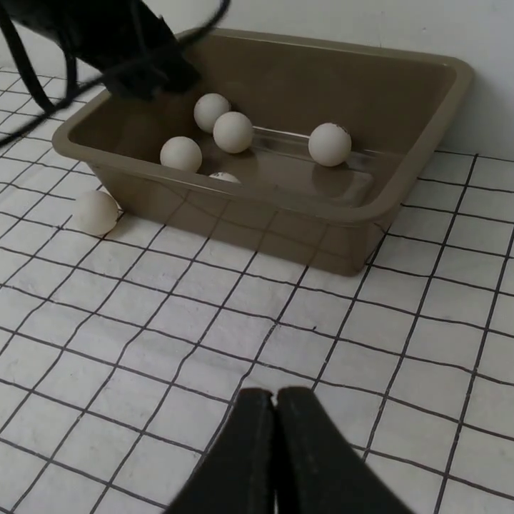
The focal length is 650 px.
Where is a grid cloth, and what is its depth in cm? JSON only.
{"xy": [21, 355], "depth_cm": 51.2}
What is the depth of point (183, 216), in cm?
56.4
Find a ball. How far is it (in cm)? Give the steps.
Location: (328, 141)
Edges: (308, 144), (351, 144)
Size in the image = 351 − 308 = 43 px
True size ≈ 4.0 cm
Distance = focal length × true size / size in the image = 650 × 4.0 / 43 = 60.5 cm
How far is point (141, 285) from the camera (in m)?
0.55
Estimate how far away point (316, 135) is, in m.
0.61
